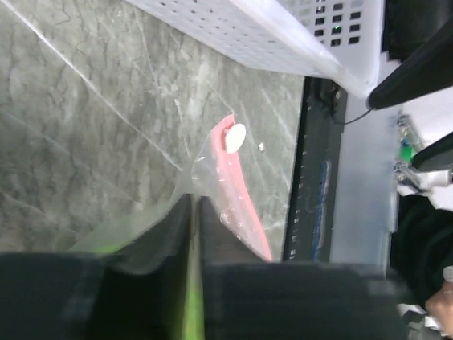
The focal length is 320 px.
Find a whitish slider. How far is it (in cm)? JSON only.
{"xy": [234, 137], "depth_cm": 15.3}
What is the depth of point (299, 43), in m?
0.151
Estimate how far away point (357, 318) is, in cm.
3.0
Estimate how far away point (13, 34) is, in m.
0.152
